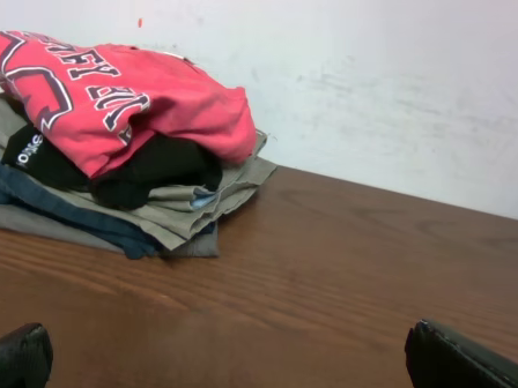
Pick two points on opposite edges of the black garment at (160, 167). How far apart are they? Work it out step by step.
Actual size ≈ 12.4 cm
Edges: (91, 183), (214, 155)
Apparent size = √((214 − 91)² + (183 − 155)²) = 126 px
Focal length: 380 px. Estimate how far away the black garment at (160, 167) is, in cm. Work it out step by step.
Depth = focal length × actual size ÷ apparent size = 380 × 12.4 ÷ 126 = 37.4 cm
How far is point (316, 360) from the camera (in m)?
0.30
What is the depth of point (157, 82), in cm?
35.8
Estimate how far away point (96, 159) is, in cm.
32.1
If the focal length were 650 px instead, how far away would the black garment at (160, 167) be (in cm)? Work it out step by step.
Depth = focal length × actual size ÷ apparent size = 650 × 12.4 ÷ 126 = 64.0 cm
